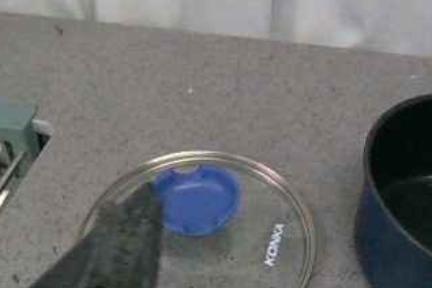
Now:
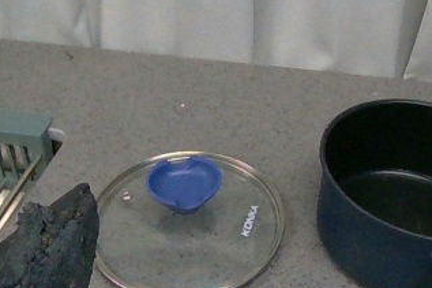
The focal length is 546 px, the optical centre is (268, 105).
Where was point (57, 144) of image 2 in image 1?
[44, 138]
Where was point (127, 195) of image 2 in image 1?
hidden
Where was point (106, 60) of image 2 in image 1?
[102, 36]
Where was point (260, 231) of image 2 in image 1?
[287, 254]
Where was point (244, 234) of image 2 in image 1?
[268, 262]
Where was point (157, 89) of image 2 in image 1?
[160, 71]
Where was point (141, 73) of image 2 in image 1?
[141, 51]
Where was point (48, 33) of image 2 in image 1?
[35, 3]
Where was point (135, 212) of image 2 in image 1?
hidden
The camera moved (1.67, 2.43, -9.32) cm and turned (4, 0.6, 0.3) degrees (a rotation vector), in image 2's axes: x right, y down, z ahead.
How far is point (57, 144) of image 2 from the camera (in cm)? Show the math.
Same point in image 1: (44, 138)
Lens distortion: small
Without the rotation = (44, 138) rotated by (-4, -0.6, -0.3) degrees = (36, 178)
Shift in y = 178 - 144 = 34 px
Pixels from centre = 178 - 105 = 73 px
Depth = (focal length × move down - pixels from centre × move ahead) / shift = (546 × 2.43 - 73 × (-9.32)) / 34 = (1326.78 - (-680.36)) / 34 = 2007.14 / 34 = 59.0 cm
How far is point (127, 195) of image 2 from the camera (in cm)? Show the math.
Same point in image 1: hidden, so can't triangulate
Estimated depth ≈ 49.8 cm
